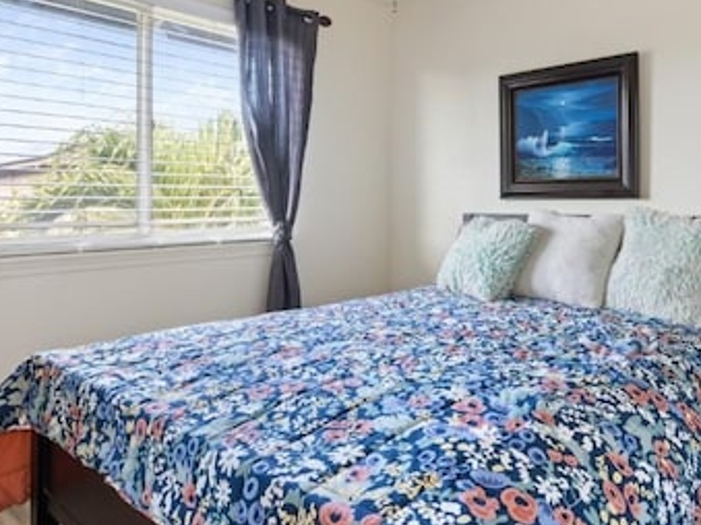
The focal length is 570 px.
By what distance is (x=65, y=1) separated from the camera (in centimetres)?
263

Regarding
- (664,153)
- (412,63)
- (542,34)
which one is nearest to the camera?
(664,153)

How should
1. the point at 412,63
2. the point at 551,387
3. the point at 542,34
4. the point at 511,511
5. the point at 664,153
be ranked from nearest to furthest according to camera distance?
the point at 511,511
the point at 551,387
the point at 664,153
the point at 542,34
the point at 412,63

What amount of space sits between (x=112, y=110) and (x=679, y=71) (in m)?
2.68

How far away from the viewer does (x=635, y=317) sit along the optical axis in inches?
80.5

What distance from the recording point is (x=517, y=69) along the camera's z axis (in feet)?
10.2

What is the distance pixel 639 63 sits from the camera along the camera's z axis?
2.55m

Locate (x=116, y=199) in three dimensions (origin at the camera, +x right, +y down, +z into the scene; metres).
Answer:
(-1.06, -0.31, 2.88)

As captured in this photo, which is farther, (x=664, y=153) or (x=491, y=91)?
(x=491, y=91)

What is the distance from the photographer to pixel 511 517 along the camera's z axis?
90 centimetres

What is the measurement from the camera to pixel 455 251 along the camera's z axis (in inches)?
111

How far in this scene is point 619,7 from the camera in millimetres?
2609

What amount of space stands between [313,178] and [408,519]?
110 inches

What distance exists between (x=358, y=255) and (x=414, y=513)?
293 centimetres

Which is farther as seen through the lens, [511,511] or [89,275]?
[89,275]

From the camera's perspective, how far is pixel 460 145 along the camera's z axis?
11.3 feet

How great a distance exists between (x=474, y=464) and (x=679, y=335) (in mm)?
1175

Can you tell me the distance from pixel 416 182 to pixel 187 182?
4.71 feet

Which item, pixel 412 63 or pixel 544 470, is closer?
pixel 544 470

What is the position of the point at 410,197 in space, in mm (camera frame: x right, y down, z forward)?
(424, -447, 3799)

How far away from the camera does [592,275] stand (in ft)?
7.63

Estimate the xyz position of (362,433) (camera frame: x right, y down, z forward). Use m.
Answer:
(0.04, 0.34, 1.21)

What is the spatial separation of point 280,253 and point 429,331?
1472 mm
